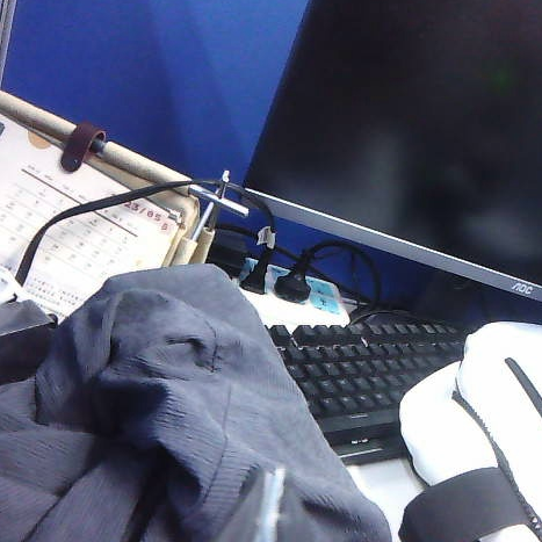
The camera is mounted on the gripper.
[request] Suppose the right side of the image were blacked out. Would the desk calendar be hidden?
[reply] No
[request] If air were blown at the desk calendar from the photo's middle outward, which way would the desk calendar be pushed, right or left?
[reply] Left
